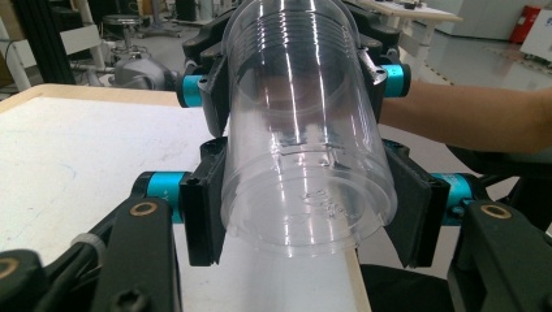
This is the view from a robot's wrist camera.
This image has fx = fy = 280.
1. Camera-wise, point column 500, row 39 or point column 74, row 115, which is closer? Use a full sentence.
Between point column 500, row 39 and point column 74, row 115, the one that comes first in depth is point column 74, row 115.
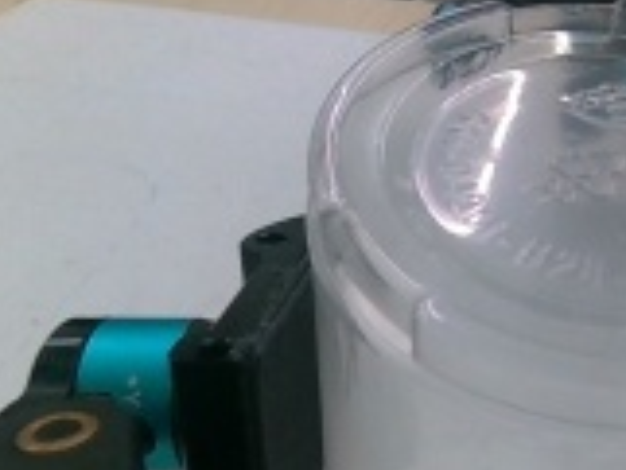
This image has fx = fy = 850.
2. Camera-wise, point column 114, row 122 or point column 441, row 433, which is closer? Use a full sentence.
Between point column 114, row 122 and point column 441, row 433, the one that comes first in depth is point column 441, row 433.
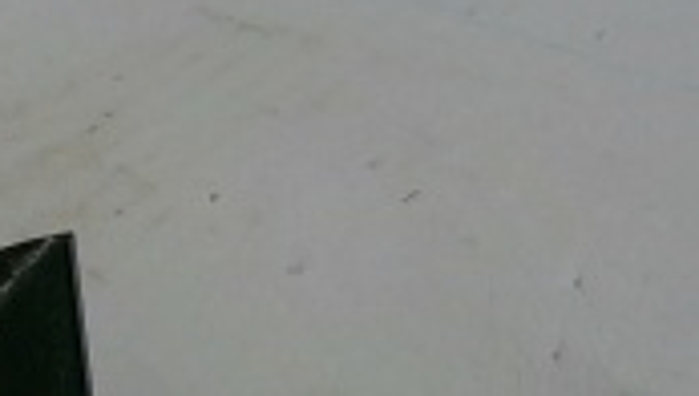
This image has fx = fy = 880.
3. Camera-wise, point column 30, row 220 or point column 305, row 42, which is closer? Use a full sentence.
Between point column 30, row 220 and point column 305, row 42, the one that comes first in depth is point column 30, row 220.
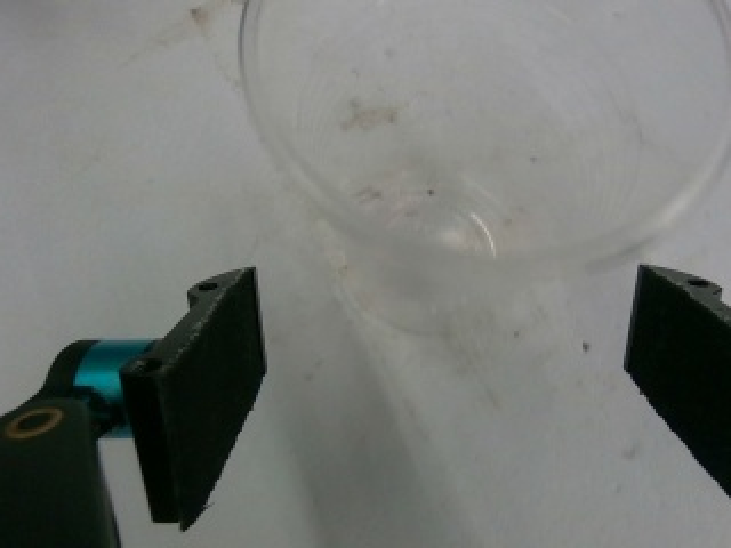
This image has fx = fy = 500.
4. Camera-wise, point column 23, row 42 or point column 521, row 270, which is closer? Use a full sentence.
Between point column 23, row 42 and point column 521, row 270, the one that comes first in depth is point column 521, row 270.
